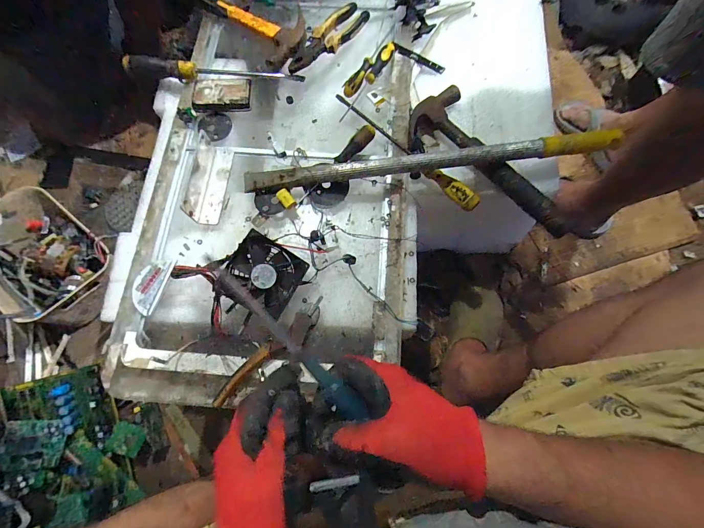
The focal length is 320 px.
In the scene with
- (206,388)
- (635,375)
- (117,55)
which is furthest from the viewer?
(117,55)

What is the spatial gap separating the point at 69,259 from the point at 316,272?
0.589m

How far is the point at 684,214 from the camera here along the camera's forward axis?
803mm

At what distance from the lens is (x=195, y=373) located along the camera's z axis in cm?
43.5

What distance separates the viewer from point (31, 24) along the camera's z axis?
78.0 centimetres

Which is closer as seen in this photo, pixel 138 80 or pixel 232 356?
pixel 232 356

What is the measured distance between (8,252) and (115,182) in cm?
28.2

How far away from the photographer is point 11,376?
0.723 meters

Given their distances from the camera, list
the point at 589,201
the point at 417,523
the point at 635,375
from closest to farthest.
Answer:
the point at 417,523 → the point at 635,375 → the point at 589,201

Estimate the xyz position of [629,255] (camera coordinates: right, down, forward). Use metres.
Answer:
(0.650, -0.021, 0.759)

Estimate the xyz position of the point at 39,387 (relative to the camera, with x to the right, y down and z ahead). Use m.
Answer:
(-0.641, 0.252, 0.664)

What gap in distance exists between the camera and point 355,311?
1.498ft

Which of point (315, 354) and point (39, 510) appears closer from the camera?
point (315, 354)

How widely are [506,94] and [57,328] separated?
1.033 metres

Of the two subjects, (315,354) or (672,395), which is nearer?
(672,395)

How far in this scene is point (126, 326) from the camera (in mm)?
456

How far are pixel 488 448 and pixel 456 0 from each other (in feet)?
2.416

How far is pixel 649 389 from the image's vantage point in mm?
299

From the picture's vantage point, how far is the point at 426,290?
74.9cm

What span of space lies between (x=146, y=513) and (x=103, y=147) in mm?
927

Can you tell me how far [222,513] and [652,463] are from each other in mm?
331

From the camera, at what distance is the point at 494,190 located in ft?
1.634

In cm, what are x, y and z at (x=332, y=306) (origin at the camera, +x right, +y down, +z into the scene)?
(-2.7, 6.1, 46.1)
